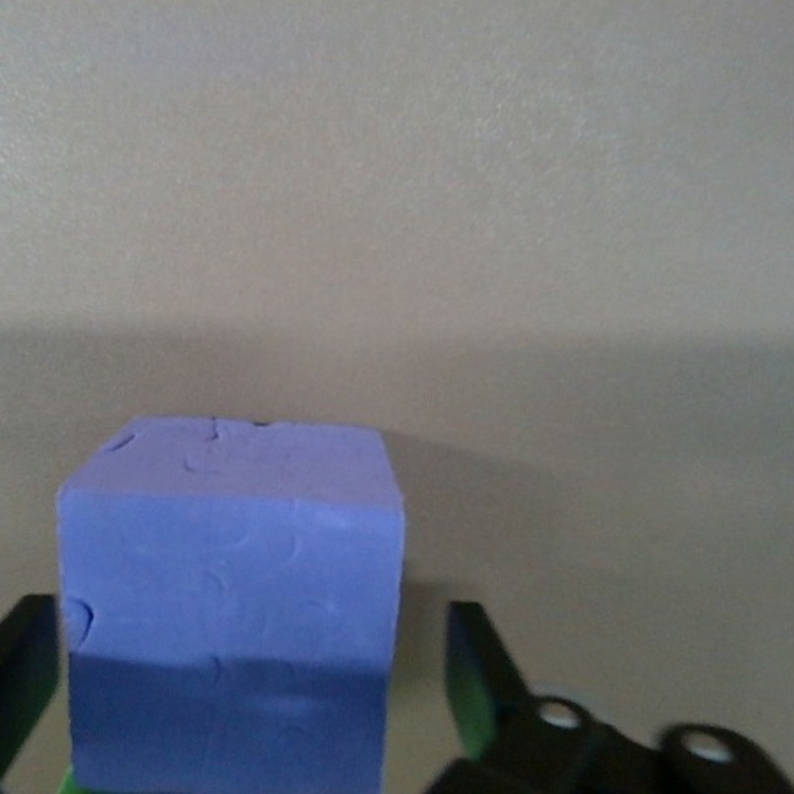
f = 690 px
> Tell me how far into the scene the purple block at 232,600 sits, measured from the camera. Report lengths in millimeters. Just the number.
119
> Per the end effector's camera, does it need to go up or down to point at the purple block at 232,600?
up
